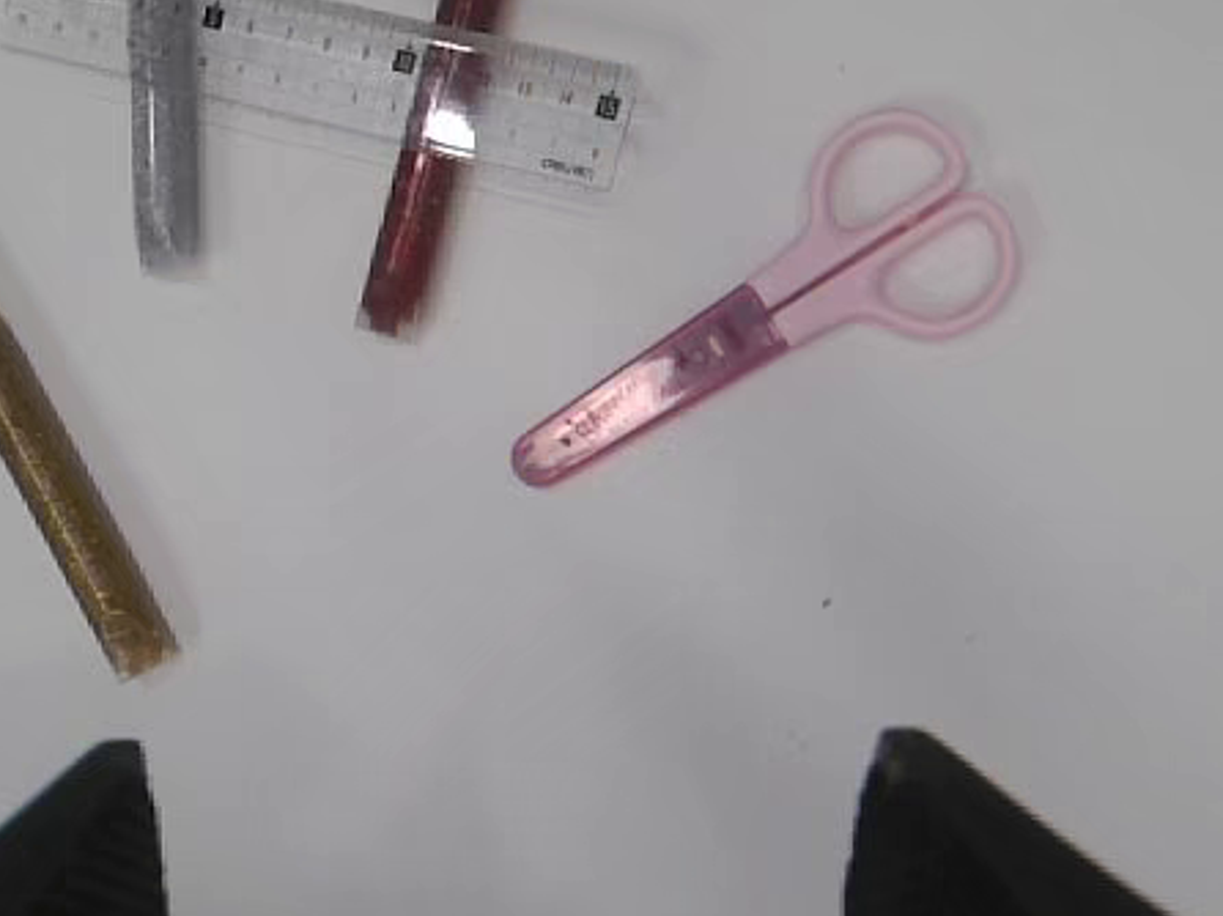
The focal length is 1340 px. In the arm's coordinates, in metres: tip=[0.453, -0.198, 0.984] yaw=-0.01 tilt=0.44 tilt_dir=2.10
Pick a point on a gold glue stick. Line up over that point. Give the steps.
Gold glue stick: at (31, 440)
Where the gripper would land: (681, 556)
Error right in the picture ~ -0.162 m
Error up in the picture ~ 0.026 m
Picture right, in the arm's axes = (cos(yaw), sin(yaw)) = (cos(-0.01), sin(-0.01)) = (1.000, -0.010)
Picture up, in the arm's axes = (-sin(yaw), cos(yaw)) = (0.010, 1.000)
Move = error right * picture right + error up * picture up = -0.162 * (1.000, -0.010) + 0.026 * (0.010, 1.000) = (-0.162, 0.028) m
New position = tip + move = (0.453, -0.198) + (-0.162, 0.028) = (0.291, -0.170) m
Distance to move = sqrt((-0.162)**2 + 0.028**2) = 0.164 m
Lined up before moving (within 0.02 m)? 0.164 >= 0.02, so no
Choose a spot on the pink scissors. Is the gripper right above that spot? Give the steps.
Pink scissors: at (824, 283)
Where the gripper would land: (681, 556)
Error right in the picture ~ 0.031 m
Error up in the picture ~ 0.062 m
Picture right, in the arm's axes = (cos(yaw), sin(yaw)) = (cos(-0.01), sin(-0.01)) = (1.000, -0.010)
Picture up, in the arm's axes = (-sin(yaw), cos(yaw)) = (0.010, 1.000)
Move = error right * picture right + error up * picture up = 0.031 * (1.000, -0.010) + 0.062 * (0.010, 1.000) = (0.032, 0.062) m
New position = tip + move = (0.453, -0.198) + (0.032, 0.062) = (0.485, -0.136) m
Distance to move = sqrt(0.032**2 + 0.062**2) = 0.070 m
Lined up (within 0.02 m)? 0.070 >= 0.02, so no
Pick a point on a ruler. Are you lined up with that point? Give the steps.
Ruler: at (289, 56)
Where the gripper would land: (681, 556)
Error right in the picture ~ -0.094 m
Error up in the picture ~ 0.119 m
Picture right, in the arm's axes = (cos(yaw), sin(yaw)) = (cos(-0.01), sin(-0.01)) = (1.000, -0.010)
Picture up, in the arm's axes = (-sin(yaw), cos(yaw)) = (0.010, 1.000)
Move = error right * picture right + error up * picture up = -0.094 * (1.000, -0.010) + 0.119 * (0.010, 1.000) = (-0.093, 0.120) m
New position = tip + move = (0.453, -0.198) + (-0.093, 0.120) = (0.360, -0.078) m
Distance to move = sqrt((-0.093)**2 + 0.120**2) = 0.152 m
Lined up (within 0.02 m)? 0.152 >= 0.02, so no
